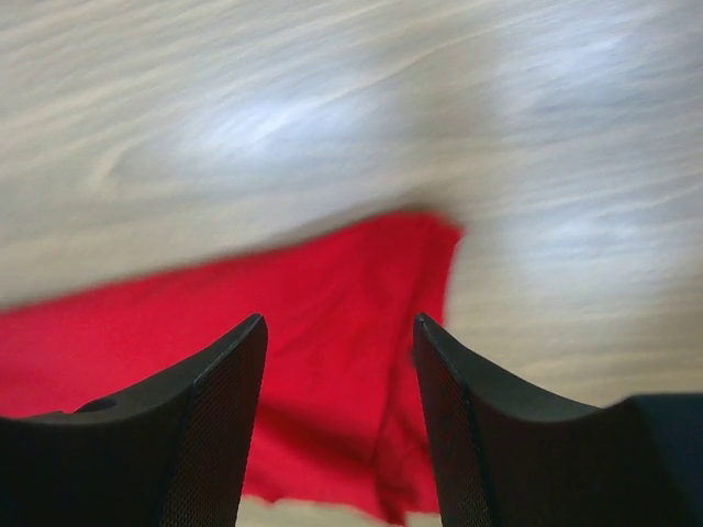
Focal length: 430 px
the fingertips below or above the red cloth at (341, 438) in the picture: above
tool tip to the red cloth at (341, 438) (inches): 7.2
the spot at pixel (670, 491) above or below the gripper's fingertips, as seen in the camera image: below
